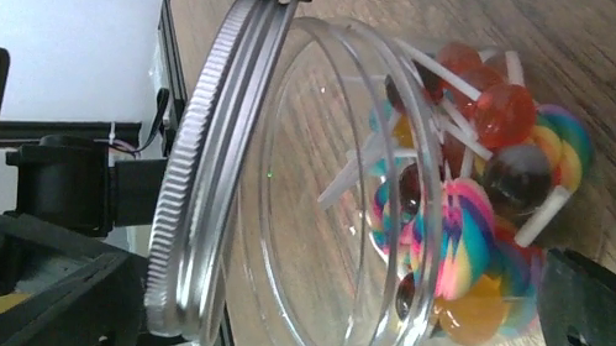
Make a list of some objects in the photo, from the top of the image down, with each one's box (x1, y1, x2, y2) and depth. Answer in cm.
red lollipop: [448, 64, 504, 120], 11.2 cm
red lollipop: [474, 84, 536, 150], 10.3 cm
rainbow swirl lollipop: [411, 179, 494, 300], 9.4 cm
rainbow swirl lollipop: [489, 219, 543, 337], 10.0 cm
orange lollipop: [435, 274, 510, 346], 9.9 cm

